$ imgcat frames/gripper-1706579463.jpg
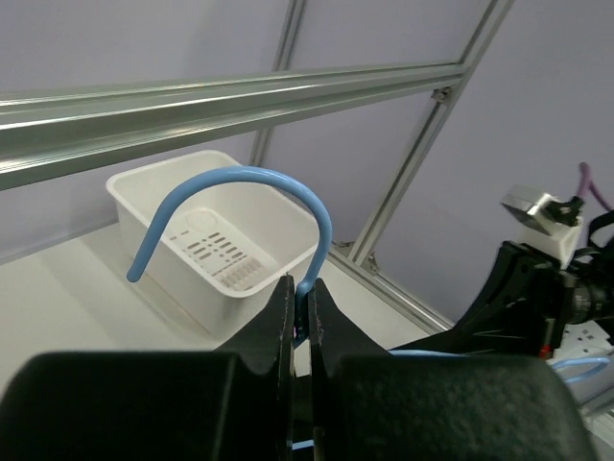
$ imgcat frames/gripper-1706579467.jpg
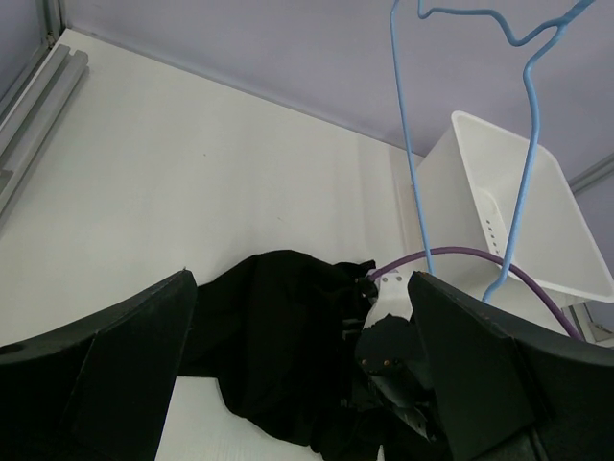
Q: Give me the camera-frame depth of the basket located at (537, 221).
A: 757 mm.
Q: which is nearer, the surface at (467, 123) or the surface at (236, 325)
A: The surface at (236, 325).
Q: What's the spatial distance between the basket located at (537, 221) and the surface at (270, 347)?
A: 625 mm.
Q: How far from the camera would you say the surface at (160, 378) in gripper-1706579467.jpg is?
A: 115 mm.
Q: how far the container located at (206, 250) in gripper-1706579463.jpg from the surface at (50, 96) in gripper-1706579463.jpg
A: 641 mm.
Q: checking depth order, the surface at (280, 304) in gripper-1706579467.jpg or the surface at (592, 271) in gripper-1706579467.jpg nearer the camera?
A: The surface at (280, 304) in gripper-1706579467.jpg.
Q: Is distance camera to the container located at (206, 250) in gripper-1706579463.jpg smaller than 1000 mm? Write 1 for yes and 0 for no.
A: 1
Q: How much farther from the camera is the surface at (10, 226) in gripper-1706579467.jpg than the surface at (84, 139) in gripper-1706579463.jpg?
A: 258 mm.
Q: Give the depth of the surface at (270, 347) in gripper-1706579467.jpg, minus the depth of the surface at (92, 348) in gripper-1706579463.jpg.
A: -155 mm.
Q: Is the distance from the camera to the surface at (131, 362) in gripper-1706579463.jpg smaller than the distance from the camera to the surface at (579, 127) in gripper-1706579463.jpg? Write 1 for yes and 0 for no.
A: 1
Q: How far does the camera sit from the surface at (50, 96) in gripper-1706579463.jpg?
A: 173 mm.
